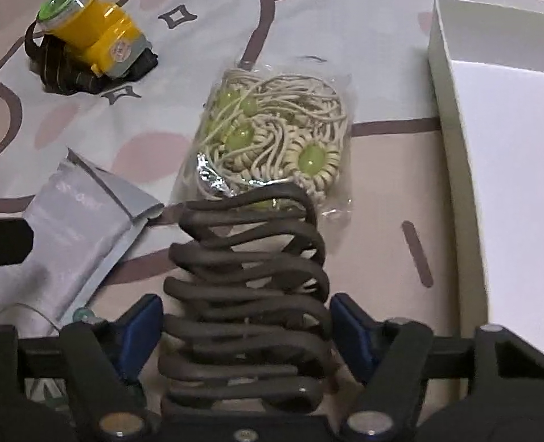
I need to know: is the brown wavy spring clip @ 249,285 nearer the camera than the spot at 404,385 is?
no
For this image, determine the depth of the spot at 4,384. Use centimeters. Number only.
6
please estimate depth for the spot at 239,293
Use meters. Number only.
0.13
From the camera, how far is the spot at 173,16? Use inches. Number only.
13
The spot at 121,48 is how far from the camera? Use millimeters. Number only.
277
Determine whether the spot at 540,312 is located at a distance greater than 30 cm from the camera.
no
